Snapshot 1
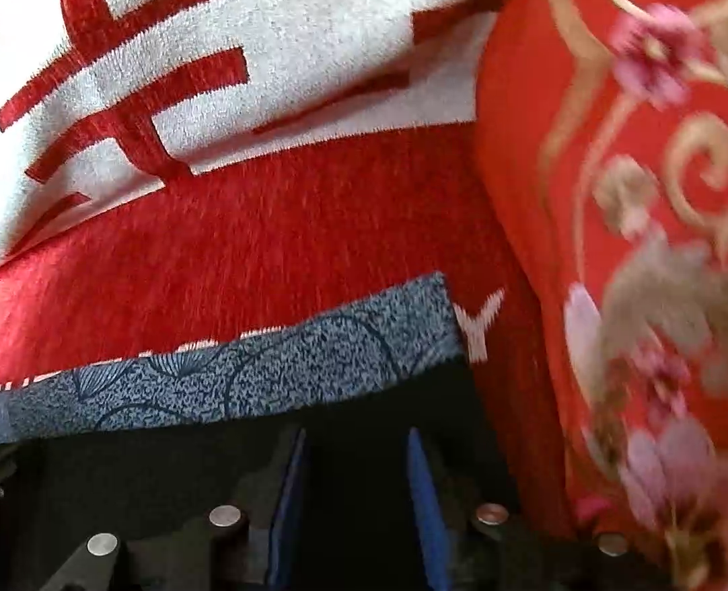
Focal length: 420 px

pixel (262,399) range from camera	0.133 m
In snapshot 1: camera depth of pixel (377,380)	0.131 m
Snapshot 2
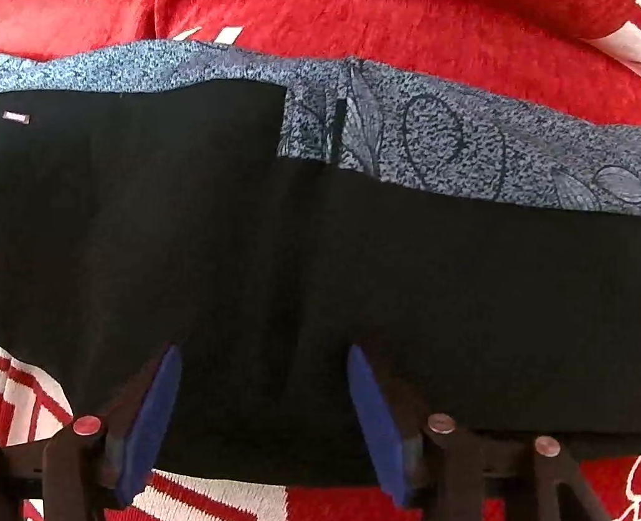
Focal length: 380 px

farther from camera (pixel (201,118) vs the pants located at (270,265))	pixel (201,118)
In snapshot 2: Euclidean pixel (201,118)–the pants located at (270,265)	0.080 m
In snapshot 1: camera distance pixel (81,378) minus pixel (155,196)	-0.042 m
